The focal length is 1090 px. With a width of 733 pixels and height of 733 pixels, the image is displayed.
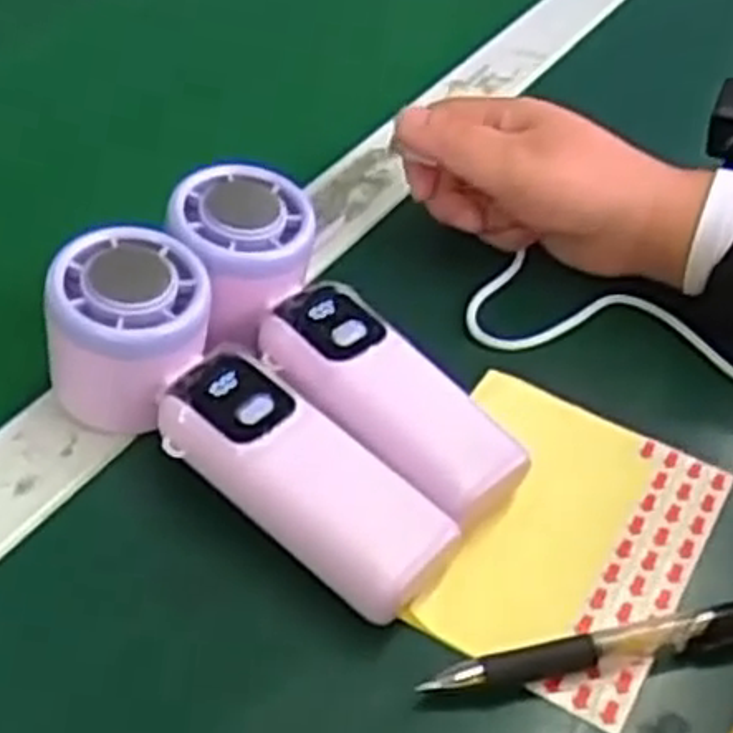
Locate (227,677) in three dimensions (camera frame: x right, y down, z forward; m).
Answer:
(-0.042, 0.094, 0.330)

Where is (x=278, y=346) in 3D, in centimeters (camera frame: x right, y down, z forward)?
(-3.2, -0.7, 39.0)

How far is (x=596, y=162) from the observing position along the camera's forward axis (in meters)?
0.442

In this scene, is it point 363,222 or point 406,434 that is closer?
point 406,434

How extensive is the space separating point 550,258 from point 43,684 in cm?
27.8

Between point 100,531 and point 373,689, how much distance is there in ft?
0.340

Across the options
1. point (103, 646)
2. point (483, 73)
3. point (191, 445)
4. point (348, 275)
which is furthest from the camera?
point (483, 73)

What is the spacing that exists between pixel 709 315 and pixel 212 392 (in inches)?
8.60

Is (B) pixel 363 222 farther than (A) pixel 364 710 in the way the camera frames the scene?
Yes

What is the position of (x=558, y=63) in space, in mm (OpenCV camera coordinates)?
(109, -173, 622)

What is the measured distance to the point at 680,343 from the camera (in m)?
0.454

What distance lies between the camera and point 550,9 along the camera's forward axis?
2.150 ft

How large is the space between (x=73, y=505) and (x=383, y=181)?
229 millimetres

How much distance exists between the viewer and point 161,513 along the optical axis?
0.363 m

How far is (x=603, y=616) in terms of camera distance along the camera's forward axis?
35.8cm

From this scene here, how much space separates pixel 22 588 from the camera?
344 millimetres

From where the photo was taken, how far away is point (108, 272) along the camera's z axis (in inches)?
14.69

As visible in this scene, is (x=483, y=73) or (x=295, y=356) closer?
(x=295, y=356)

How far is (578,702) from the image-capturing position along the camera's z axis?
33.6cm

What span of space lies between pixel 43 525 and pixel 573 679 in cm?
18.0

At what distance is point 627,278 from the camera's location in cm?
47.0

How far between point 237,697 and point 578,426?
0.168 metres

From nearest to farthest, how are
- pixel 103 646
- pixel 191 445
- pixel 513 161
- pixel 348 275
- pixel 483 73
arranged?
pixel 103 646, pixel 191 445, pixel 513 161, pixel 348 275, pixel 483 73
